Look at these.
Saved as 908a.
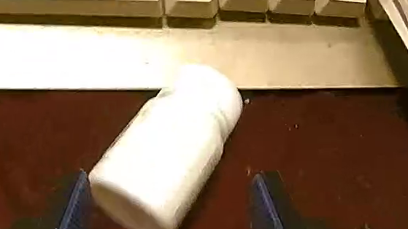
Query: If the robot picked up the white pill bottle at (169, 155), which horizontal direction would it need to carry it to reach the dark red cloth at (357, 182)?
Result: right
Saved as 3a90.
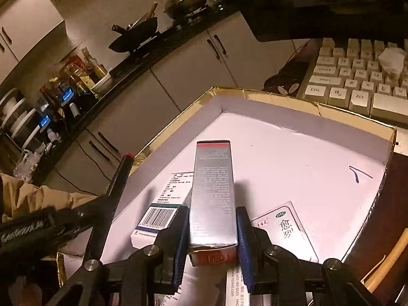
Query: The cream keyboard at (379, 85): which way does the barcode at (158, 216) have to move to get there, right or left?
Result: right
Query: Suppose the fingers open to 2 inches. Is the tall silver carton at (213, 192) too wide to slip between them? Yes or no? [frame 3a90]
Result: no
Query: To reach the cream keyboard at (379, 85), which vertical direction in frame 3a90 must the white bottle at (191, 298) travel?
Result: up
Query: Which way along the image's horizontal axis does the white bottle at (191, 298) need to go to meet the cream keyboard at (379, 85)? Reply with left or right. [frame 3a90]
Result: right
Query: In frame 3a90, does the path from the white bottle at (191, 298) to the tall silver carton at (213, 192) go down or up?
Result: up
